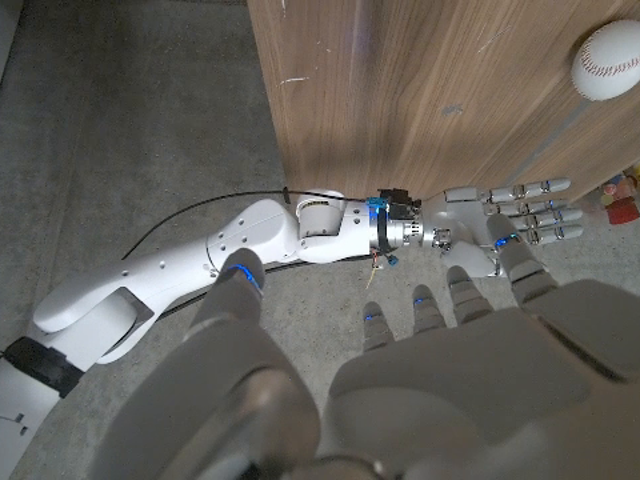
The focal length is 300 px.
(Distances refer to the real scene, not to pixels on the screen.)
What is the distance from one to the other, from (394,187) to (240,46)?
85.6cm

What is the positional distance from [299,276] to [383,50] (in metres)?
0.590

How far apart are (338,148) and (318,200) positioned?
0.148m

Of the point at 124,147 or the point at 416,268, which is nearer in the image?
the point at 416,268

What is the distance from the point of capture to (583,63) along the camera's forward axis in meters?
0.310

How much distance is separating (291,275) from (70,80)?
925mm

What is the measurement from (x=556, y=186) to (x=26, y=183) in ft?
4.179

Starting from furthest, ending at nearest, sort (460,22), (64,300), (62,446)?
(62,446) → (64,300) → (460,22)

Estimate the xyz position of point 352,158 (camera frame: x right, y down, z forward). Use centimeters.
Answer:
(6.1, -13.5, 53.5)

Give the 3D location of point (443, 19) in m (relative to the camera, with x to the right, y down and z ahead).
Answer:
(0.134, -0.218, 0.315)

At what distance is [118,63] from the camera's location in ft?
3.602

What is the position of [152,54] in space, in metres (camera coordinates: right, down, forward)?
(-0.556, -0.576, 1.115)

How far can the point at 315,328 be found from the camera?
2.599 ft

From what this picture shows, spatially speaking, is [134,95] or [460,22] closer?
[460,22]

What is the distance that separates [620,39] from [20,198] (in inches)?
51.65

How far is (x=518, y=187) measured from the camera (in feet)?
1.198

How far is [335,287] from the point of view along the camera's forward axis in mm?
830

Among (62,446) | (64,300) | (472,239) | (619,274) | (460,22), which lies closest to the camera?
(460,22)

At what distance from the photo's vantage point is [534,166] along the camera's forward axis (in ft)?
1.831

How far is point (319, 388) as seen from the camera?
0.743m

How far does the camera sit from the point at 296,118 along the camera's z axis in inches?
17.70

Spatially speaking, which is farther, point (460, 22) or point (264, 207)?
point (264, 207)

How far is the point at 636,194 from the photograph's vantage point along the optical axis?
0.784 metres
